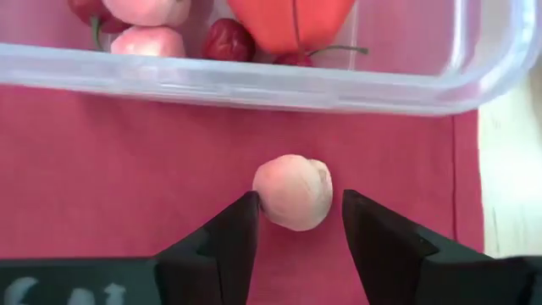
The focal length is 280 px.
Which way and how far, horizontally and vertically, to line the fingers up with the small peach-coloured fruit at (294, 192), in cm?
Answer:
Needs 0.2 cm to the left and 0.5 cm up to point at the small peach-coloured fruit at (294, 192).
